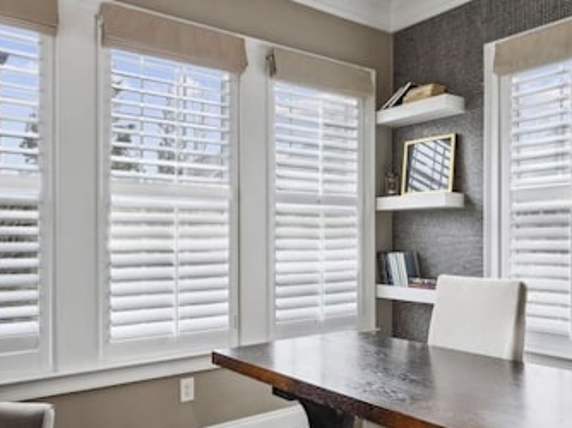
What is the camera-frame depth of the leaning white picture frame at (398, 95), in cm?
375.6
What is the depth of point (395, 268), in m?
3.755
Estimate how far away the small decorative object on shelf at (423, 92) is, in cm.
355.8
